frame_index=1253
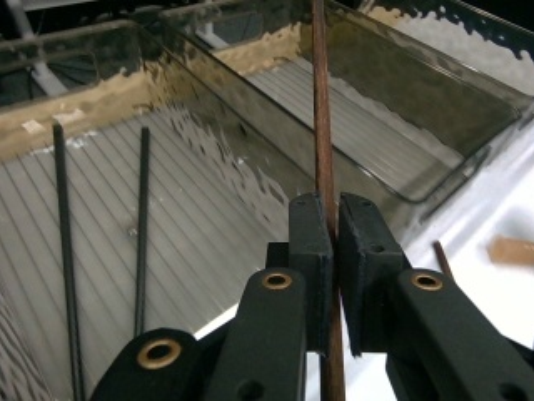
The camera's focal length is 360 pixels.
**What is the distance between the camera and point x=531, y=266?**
257 millimeters

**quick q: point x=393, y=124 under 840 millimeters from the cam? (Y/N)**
Y

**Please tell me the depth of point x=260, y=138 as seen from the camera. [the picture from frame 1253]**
214 millimeters

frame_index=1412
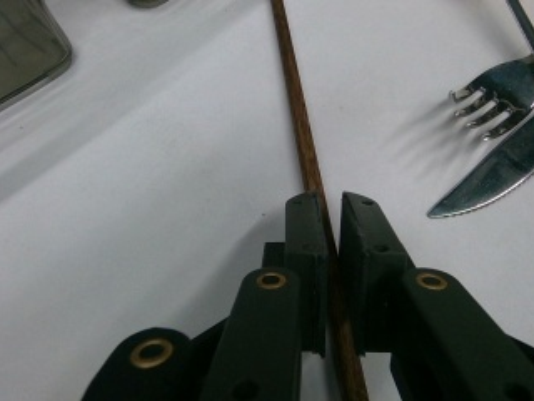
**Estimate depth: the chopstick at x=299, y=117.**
132 millimeters

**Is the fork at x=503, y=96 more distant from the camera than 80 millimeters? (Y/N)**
Y

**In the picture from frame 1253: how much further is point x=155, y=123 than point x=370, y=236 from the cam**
244 millimeters

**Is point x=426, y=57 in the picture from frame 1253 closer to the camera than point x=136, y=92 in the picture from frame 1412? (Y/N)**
N

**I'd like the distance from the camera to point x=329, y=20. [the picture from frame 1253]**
360 millimeters

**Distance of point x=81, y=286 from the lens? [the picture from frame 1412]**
111 millimeters

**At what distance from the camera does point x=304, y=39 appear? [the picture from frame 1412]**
150 millimeters

